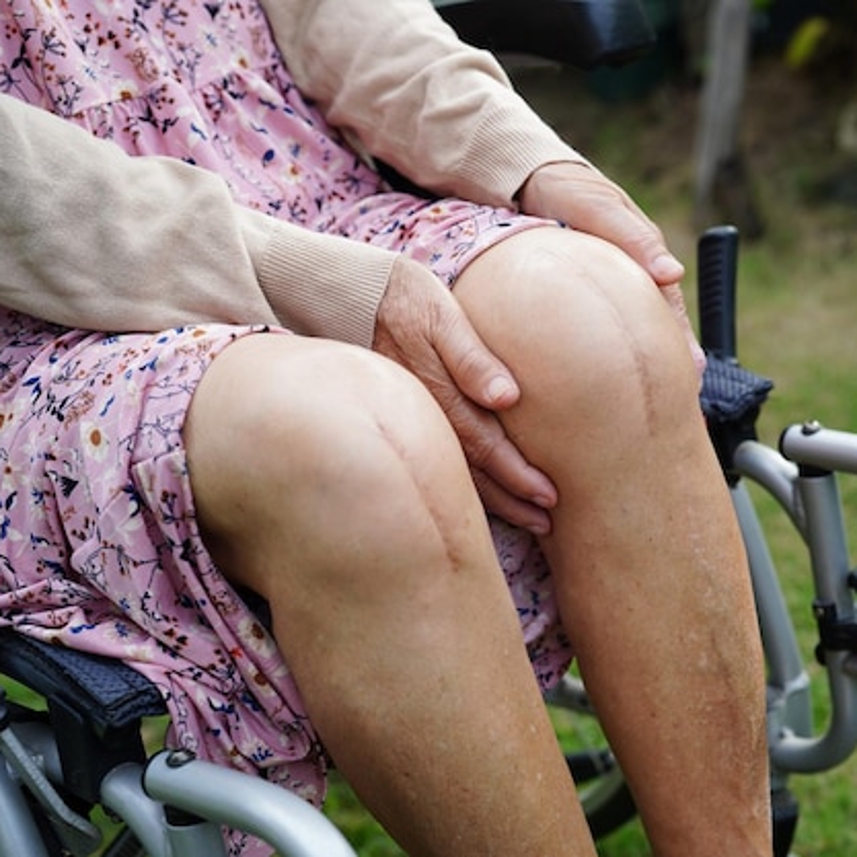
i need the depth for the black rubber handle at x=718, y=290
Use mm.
1749
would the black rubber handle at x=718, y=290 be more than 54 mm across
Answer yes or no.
No.
